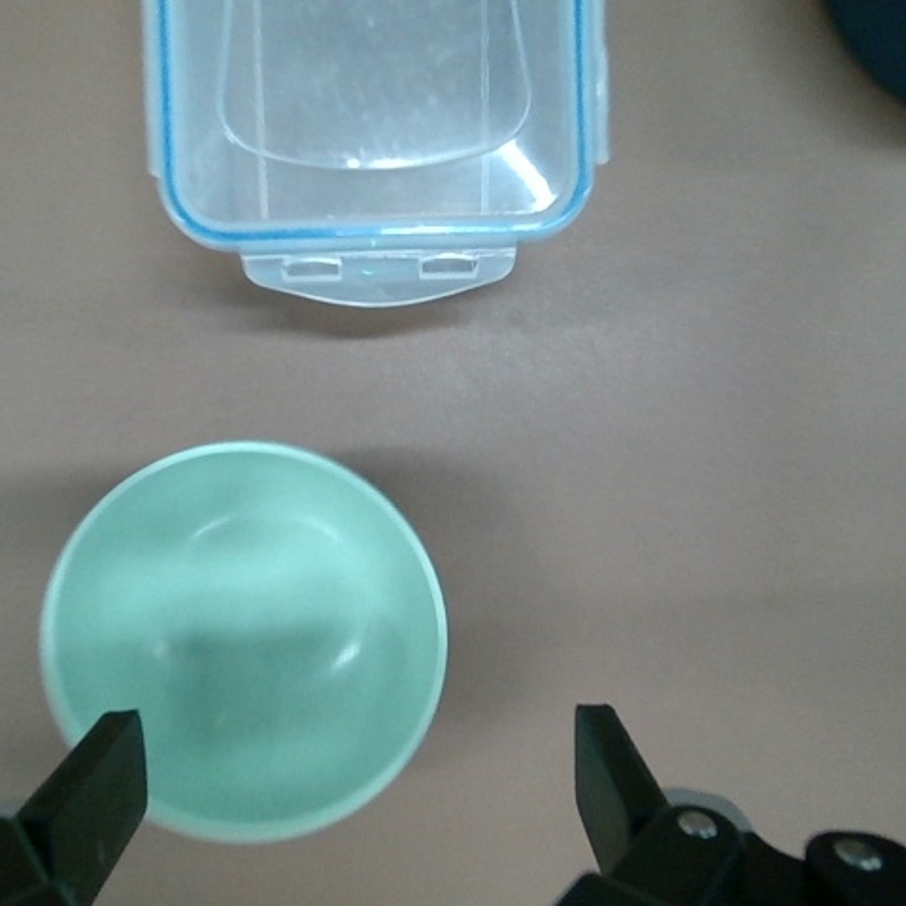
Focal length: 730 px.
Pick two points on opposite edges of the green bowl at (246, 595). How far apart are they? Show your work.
Actual size ~ 13.4 cm
Edges: (101, 502), (394, 775)
Size in pixels = sqrt((394 - 101)**2 + (775 - 502)**2) = 400 px
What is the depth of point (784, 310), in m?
0.29
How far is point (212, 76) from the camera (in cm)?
23.9
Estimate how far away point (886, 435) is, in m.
0.29
